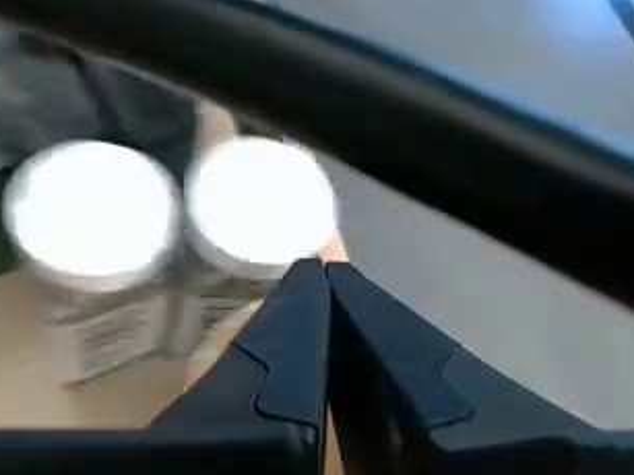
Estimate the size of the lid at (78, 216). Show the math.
Real span ≈ 4.8 cm
Opposite edges: (5, 216), (178, 216)
Span in the image = 178 - 5 = 173 px
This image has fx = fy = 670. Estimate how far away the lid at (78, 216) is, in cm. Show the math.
Depth = focal length * real span / span in the image = 670 * 4.8 / 173 = 18.6 cm
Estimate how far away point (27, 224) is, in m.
0.185
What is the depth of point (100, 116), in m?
0.236
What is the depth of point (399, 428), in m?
0.064
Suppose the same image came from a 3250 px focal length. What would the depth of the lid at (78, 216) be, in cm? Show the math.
Depth = focal length * real span / span in the image = 3250 * 4.8 / 173 = 90.2 cm
